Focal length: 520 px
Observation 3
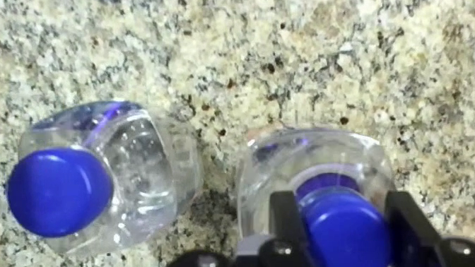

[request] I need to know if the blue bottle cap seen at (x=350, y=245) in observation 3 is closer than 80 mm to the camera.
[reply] No.
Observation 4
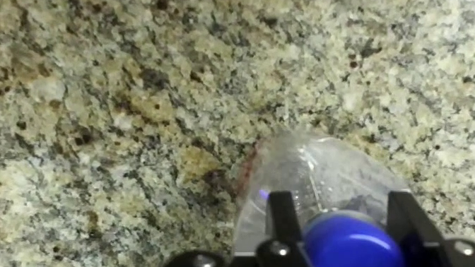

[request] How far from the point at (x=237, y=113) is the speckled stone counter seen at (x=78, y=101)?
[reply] Taking depth into account, the speckled stone counter seen at (x=78, y=101) and the point at (x=237, y=113) are 94 mm apart.
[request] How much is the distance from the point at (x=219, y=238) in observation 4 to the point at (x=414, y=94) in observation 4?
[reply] The real-world distance between the point at (x=219, y=238) in observation 4 and the point at (x=414, y=94) in observation 4 is approximately 152 mm.
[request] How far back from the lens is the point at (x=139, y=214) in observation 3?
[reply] The distance between the lens and the point at (x=139, y=214) in observation 3 is 215 mm.
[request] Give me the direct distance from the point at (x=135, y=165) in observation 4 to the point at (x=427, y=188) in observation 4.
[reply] The estimated distance from the point at (x=427, y=188) in observation 4 to the point at (x=135, y=165) in observation 4 is 187 mm.
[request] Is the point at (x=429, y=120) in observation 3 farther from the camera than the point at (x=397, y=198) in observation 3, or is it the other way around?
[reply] Measured from the camera, the farther of the point at (x=429, y=120) in observation 3 and the point at (x=397, y=198) in observation 3 is the point at (x=429, y=120) in observation 3.
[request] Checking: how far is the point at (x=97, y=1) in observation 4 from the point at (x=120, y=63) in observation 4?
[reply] As the crow flies, the point at (x=97, y=1) in observation 4 to the point at (x=120, y=63) in observation 4 is 37 mm.
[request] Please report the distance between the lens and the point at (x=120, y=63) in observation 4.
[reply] Looking through the camera, the point at (x=120, y=63) in observation 4 is about 311 mm away.
